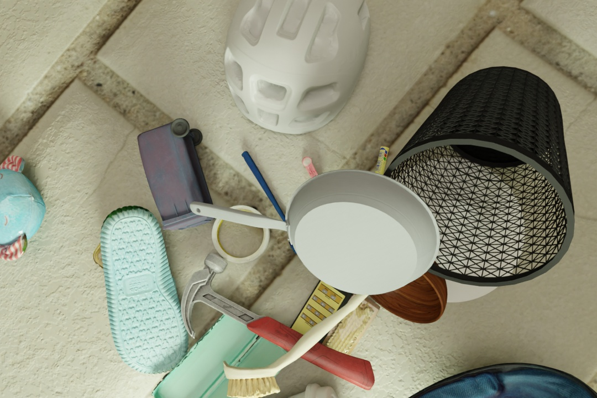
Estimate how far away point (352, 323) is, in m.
0.77
